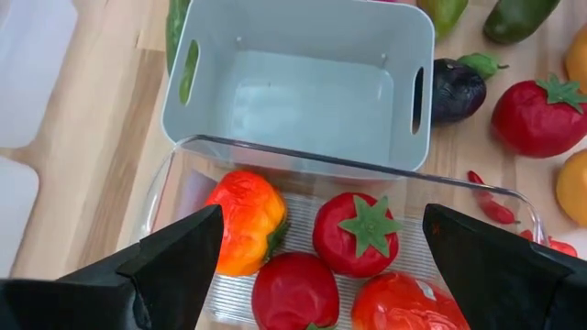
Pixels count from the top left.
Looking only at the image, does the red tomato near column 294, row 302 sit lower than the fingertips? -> Yes.
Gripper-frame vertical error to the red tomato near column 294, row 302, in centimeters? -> For the arm to point straight at the red tomato near column 294, row 302, its up/down shift in the gripper's frame is 9.8 cm down.
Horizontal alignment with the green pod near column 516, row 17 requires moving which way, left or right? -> For the green pod near column 516, row 17, it's right.
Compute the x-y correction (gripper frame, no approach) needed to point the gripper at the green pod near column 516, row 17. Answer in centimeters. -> Aligning the claw with the green pod near column 516, row 17 in the tool frame takes 19.7 cm to the right and 9.5 cm up.
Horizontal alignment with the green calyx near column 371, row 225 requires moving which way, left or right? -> For the green calyx near column 371, row 225, it's right.
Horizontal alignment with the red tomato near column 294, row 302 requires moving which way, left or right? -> For the red tomato near column 294, row 302, it's left.
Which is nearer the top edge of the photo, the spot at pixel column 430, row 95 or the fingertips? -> The spot at pixel column 430, row 95 is nearer the top of the photo than the fingertips.
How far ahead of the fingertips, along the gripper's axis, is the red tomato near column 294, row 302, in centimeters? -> That'd be 6.0 cm.
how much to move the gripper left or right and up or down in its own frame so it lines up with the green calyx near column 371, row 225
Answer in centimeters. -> It's 4.3 cm to the right and 5.4 cm down in the gripper's frame.
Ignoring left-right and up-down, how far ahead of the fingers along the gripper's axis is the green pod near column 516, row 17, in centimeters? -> 21.4 cm along the approach axis.
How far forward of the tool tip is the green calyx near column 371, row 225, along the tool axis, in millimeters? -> That'd be 87 mm.
